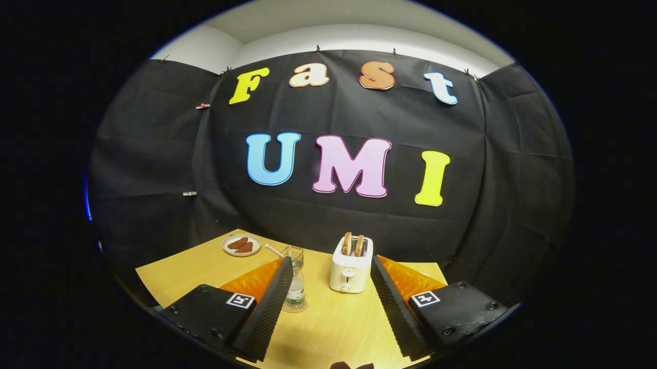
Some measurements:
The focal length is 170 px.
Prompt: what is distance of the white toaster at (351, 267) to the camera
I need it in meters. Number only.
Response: 0.445

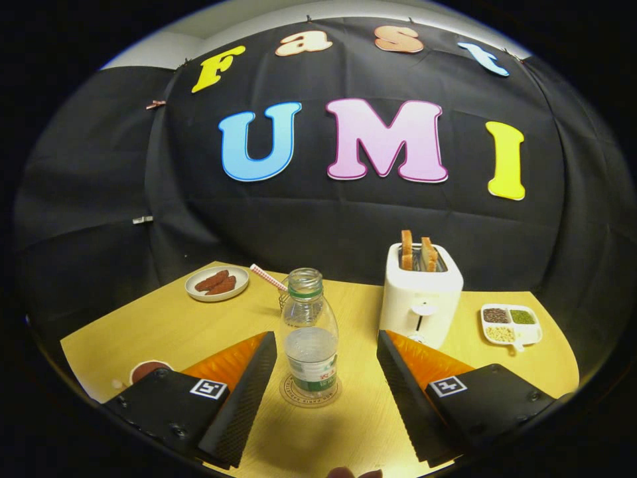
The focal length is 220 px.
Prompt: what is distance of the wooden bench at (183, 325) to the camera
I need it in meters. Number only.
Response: 0.404

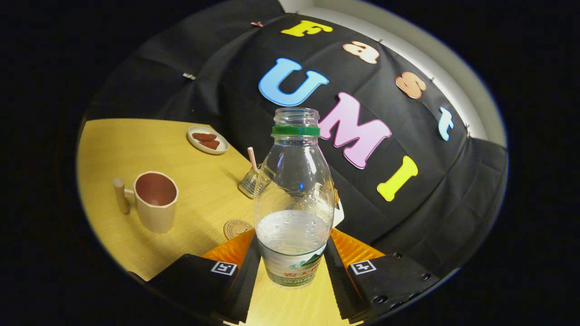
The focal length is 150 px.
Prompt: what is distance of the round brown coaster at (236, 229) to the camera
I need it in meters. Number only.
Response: 0.289

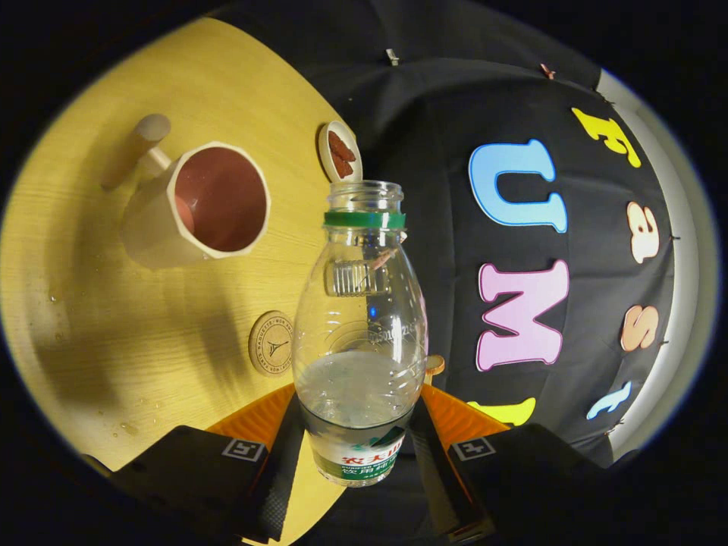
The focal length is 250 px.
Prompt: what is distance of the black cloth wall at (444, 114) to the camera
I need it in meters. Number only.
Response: 0.652

